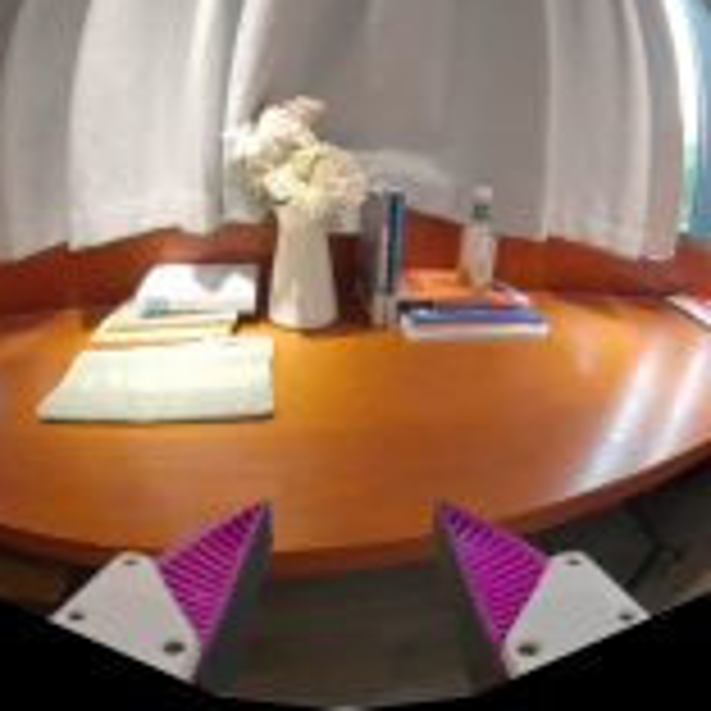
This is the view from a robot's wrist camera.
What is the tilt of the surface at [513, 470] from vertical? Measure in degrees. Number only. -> 90
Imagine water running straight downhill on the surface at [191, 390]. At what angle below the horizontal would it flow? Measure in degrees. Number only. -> 3
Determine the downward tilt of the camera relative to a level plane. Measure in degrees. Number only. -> 30
